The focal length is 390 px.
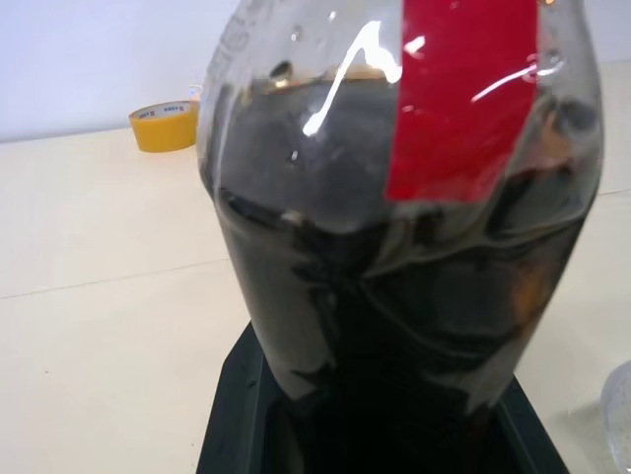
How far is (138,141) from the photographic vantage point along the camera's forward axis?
1.594 feet

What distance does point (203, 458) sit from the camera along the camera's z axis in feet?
0.21

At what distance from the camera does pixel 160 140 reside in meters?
0.47

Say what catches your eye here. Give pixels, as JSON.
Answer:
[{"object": "dark drink", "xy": [393, 297]}]

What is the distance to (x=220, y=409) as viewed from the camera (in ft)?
0.21

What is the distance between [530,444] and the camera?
2.38 inches

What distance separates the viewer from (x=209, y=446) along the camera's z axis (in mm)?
63

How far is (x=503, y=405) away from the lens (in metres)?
0.07
